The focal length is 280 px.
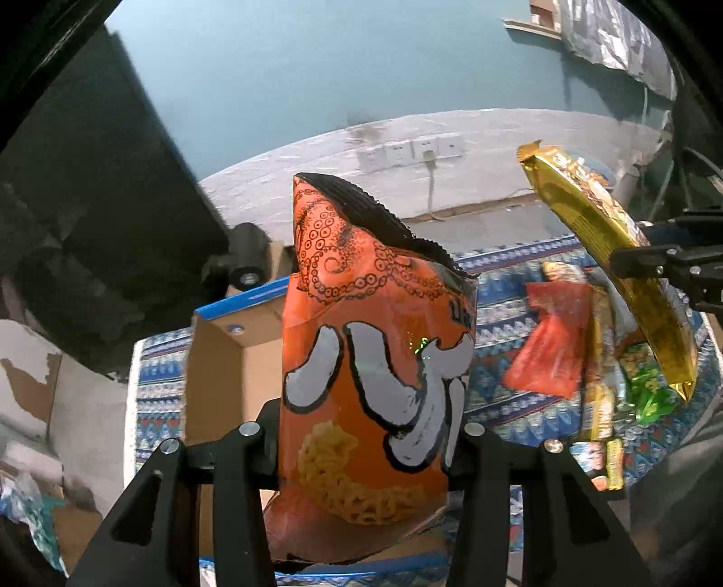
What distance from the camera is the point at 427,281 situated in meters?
0.083

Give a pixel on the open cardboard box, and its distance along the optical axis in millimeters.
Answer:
[234,361], 367 millimeters

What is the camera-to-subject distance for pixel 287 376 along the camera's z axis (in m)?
0.073

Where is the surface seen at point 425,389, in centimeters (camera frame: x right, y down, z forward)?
(1.7, 2.2, 6.8)

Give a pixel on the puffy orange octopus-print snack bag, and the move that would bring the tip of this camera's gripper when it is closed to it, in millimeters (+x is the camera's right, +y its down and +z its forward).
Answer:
[371, 361], offset (3, -21, -63)

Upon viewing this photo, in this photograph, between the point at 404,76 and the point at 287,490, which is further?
the point at 404,76

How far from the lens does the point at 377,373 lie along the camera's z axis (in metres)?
0.067

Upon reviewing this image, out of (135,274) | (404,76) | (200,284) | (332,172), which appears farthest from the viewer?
(332,172)

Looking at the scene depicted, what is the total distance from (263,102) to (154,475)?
0.805 m

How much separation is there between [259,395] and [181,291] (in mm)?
450

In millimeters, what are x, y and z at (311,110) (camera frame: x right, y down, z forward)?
(-131, -526, 611)

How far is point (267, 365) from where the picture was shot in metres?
0.377

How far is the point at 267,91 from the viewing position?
1.766 feet

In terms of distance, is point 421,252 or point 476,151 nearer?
point 421,252

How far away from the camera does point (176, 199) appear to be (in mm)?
605

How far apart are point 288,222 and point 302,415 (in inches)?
36.91

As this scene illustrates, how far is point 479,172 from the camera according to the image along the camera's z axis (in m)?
0.828

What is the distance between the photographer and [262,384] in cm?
36.3

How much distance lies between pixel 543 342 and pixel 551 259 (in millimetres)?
168
